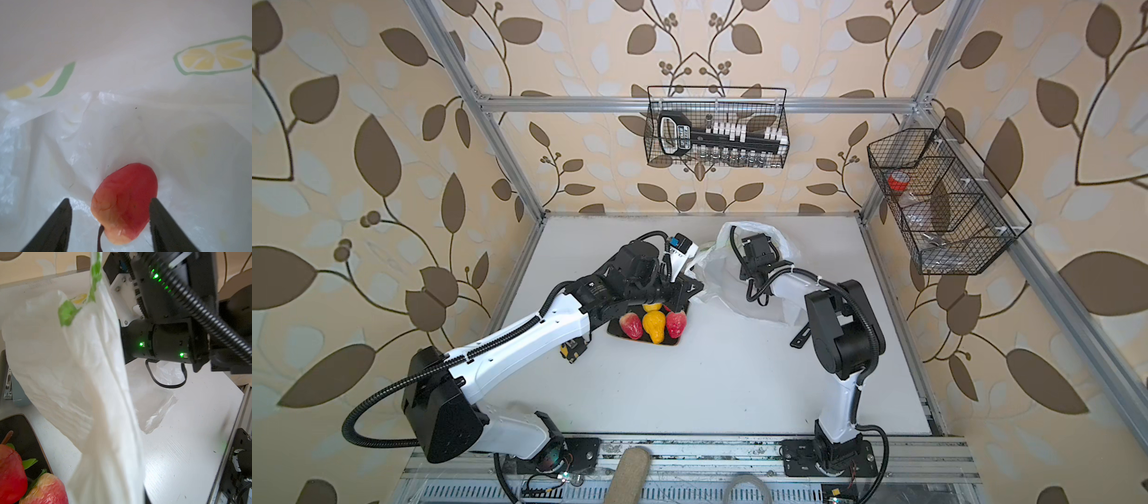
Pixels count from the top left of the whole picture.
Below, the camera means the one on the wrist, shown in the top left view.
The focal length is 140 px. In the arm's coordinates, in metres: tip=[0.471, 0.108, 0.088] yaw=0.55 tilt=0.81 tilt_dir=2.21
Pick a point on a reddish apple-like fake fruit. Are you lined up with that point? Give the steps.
Reddish apple-like fake fruit: at (124, 204)
Spot straight below the gripper: (112, 197)
Error right in the image ≈ 0.011 m
Error up in the image ≈ -0.005 m
Image right, in the arm's axes = (cos(yaw), sin(yaw)) = (cos(0.55), sin(0.55)) = (0.853, 0.523)
Image up, in the arm's axes = (-sin(yaw), cos(yaw)) = (-0.523, 0.853)
Move = error right × image right + error up × image up = 0.011 × (0.853, 0.523) + (-0.005) × (-0.523, 0.853) = (0.012, 0.001) m
New position = tip + move = (0.471, 0.108) + (0.012, 0.001) = (0.483, 0.109) m
Distance to move = √(0.012² + 0.001²) = 0.012 m
Lined up (within 0.02 m)? 0.012 < 0.02, so yes
